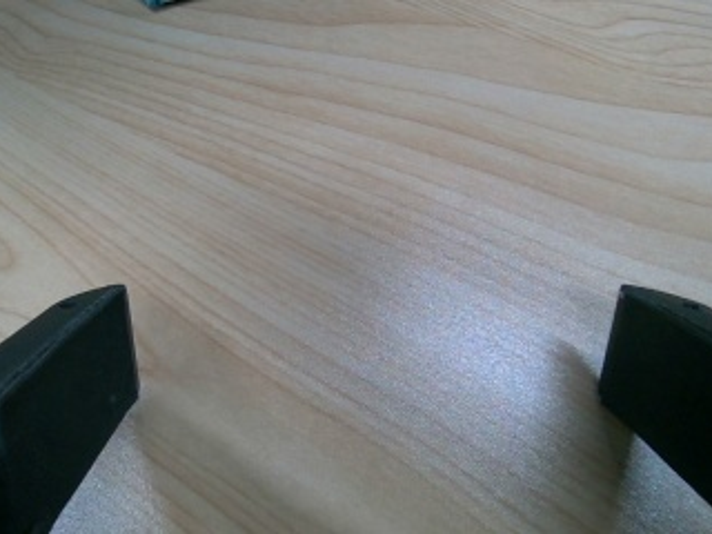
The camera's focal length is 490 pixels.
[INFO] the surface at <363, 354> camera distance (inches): 4.0
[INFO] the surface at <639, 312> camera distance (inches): 3.0
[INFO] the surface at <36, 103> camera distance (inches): 5.4
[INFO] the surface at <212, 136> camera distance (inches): 5.1
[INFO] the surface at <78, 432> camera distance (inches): 2.5
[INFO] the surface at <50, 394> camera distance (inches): 2.3
